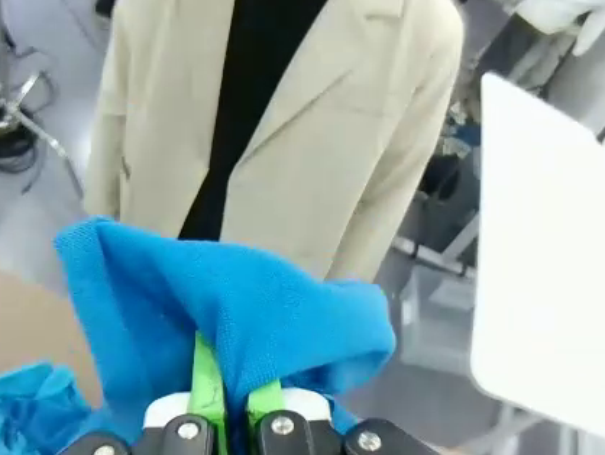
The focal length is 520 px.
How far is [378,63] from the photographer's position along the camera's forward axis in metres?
0.598

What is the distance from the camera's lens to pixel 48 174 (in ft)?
6.545

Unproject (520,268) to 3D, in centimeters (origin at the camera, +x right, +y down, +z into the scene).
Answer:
(50.2, 9.0, 113.9)

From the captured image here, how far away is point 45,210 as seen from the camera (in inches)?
74.15

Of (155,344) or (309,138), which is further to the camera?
(309,138)

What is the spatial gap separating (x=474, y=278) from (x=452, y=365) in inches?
16.20

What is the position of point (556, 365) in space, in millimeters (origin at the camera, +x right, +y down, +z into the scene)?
(537, 281, 990)

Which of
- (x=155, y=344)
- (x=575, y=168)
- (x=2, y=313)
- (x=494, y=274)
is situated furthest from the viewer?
(x=575, y=168)

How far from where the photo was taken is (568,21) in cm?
249.0

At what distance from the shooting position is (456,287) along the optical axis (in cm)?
205.6

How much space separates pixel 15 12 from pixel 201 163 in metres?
2.758

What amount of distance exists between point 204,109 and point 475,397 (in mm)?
1723

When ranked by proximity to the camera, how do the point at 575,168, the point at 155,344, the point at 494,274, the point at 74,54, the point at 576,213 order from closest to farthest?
the point at 155,344
the point at 494,274
the point at 576,213
the point at 575,168
the point at 74,54

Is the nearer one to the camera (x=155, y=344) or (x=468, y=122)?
(x=155, y=344)

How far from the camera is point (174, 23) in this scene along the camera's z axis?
61.4 centimetres

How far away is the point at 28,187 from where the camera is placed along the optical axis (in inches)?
75.81

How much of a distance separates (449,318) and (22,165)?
6.163 ft

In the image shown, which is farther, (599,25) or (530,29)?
(530,29)

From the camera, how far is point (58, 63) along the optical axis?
244.9cm

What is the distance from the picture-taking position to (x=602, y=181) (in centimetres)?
150.7

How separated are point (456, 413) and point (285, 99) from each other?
164.5cm

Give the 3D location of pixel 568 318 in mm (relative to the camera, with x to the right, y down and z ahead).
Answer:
(609, 198, 1084)

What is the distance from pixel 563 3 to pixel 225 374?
2.958 meters
